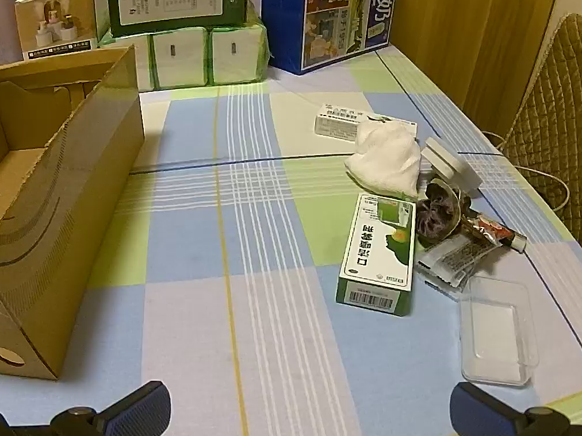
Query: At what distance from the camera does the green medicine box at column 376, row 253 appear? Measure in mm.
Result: 349 mm.
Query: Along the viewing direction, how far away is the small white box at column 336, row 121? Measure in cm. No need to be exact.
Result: 51 cm.
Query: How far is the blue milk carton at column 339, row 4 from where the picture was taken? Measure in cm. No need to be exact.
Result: 61 cm.
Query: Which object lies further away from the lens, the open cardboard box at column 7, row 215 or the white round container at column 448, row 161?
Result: The white round container.
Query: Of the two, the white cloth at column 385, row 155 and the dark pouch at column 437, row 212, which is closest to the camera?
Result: The dark pouch.
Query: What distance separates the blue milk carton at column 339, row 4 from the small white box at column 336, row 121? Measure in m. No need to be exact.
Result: 0.28 m.
